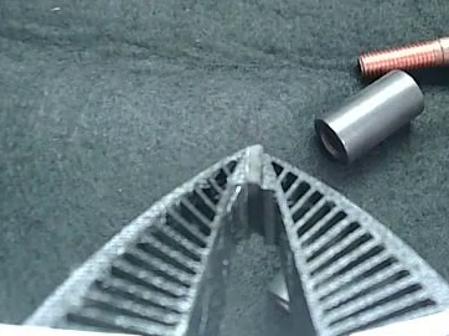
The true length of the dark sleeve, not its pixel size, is 3.7 centimetres.
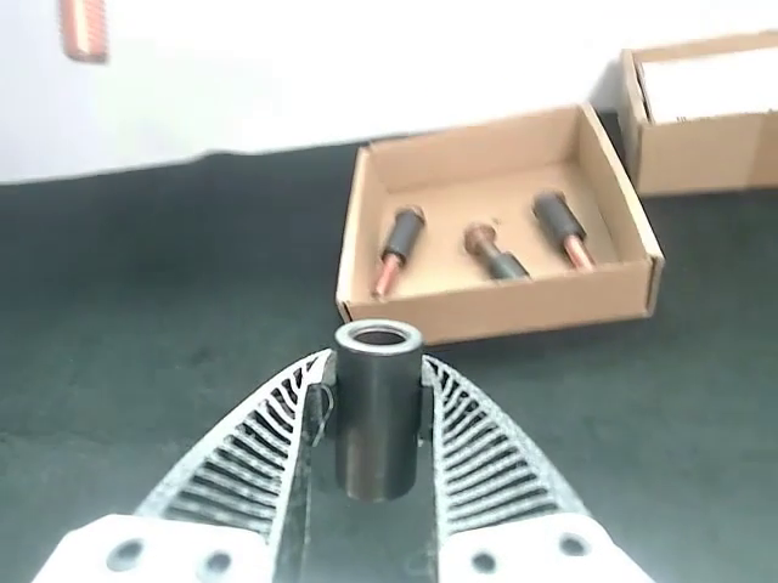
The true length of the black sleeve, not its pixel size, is 4.2 centimetres.
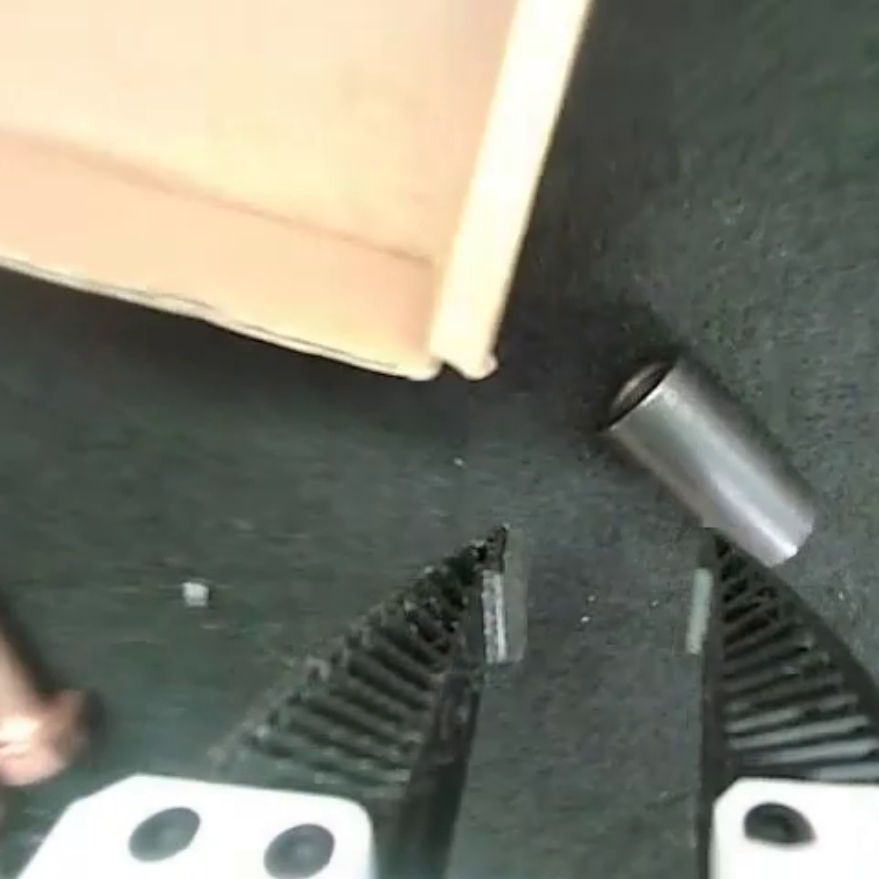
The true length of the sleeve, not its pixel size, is 3.9 centimetres.
